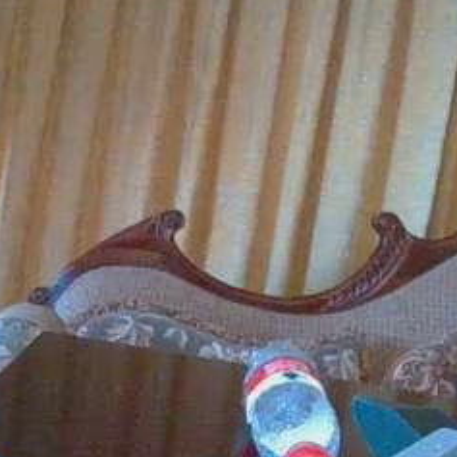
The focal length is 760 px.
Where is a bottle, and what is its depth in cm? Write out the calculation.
Location: (292, 417)
Opposite edges: (249, 428), (329, 402)
Apparent size = sqrt((329 - 249)^2 + (428 - 402)^2) = 84 px
Actual size: about 6.3 cm
Depth = focal length * actual size / apparent size = 760 * 6.3 / 84 = 57.0 cm
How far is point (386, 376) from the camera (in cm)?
176.8
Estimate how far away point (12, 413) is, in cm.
59.7
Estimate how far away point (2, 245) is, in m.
2.626
